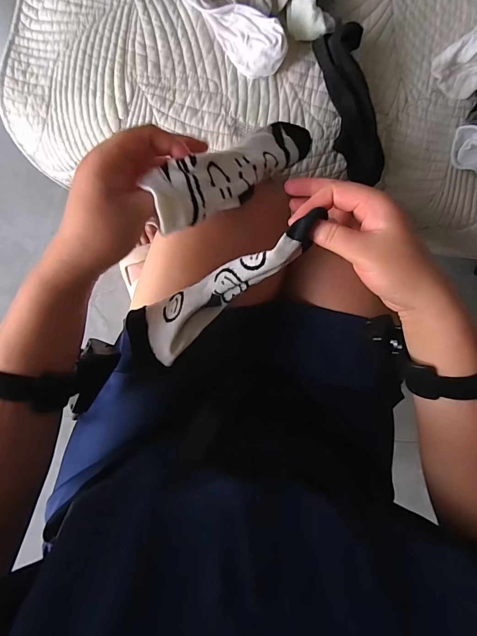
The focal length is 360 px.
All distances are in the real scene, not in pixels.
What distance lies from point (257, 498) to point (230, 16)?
0.472 meters

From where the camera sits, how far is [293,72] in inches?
15.74

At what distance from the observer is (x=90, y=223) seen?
271mm

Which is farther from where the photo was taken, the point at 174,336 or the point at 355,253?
the point at 174,336

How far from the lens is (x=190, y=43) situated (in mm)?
394

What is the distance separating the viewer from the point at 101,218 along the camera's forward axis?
0.892ft

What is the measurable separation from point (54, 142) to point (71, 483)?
1.303 ft

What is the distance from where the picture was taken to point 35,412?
29.6 cm

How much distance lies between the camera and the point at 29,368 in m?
0.282

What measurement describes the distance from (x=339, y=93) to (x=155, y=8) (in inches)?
8.84

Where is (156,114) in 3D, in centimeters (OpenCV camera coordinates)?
(-9.4, -23.7, 40.9)

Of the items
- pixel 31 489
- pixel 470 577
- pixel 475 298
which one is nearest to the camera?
pixel 470 577

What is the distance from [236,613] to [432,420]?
219 millimetres

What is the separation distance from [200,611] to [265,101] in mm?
463

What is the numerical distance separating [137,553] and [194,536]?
34mm

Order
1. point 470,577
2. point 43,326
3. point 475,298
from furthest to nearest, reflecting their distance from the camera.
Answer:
point 475,298 → point 43,326 → point 470,577

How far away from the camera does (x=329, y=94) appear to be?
40.2 cm

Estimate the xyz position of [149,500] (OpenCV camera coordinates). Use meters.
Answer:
(-0.062, 0.127, 0.255)

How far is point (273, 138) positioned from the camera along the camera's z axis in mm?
360

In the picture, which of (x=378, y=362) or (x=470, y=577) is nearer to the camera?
(x=470, y=577)

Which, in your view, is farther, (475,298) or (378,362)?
(475,298)

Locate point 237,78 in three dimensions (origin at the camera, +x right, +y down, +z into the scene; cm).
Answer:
(0.0, -27.7, 40.1)

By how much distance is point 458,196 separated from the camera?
0.452 m
